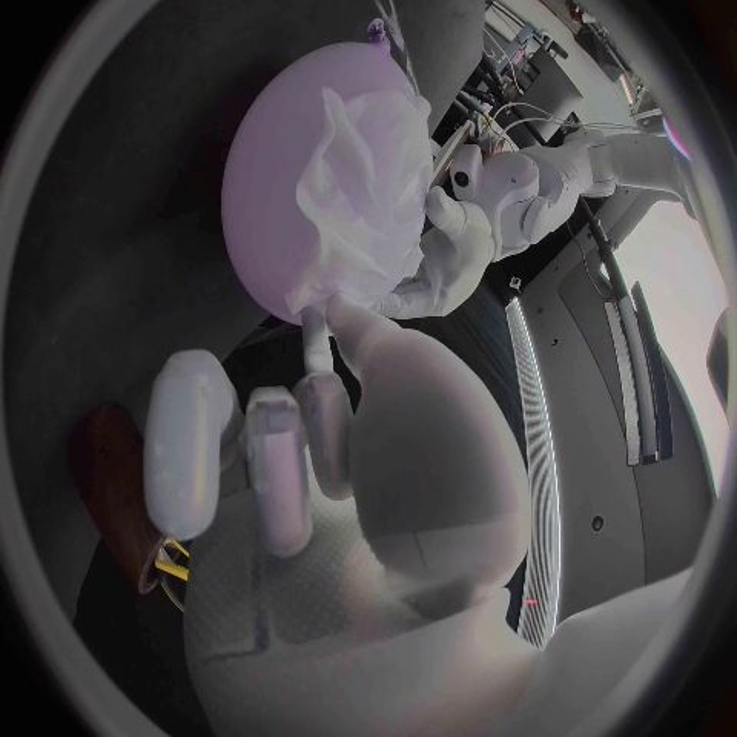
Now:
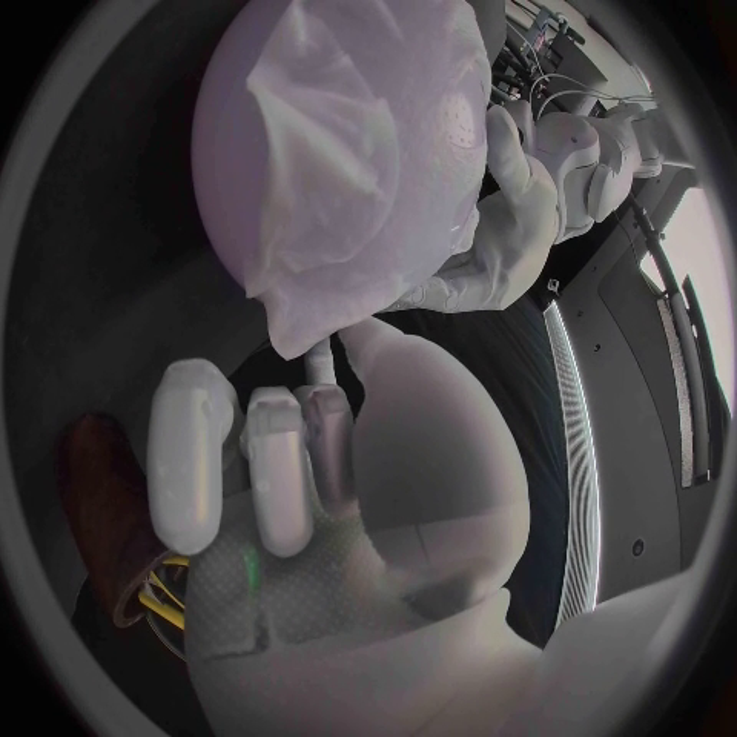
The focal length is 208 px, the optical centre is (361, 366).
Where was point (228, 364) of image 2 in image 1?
[222, 361]
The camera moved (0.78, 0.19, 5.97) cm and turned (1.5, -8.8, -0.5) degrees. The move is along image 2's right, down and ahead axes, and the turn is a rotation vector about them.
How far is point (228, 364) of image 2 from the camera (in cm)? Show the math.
Match in image 1: (222, 361)
Lens distortion: too large to triangulate
Depth ≈ 22.0 cm
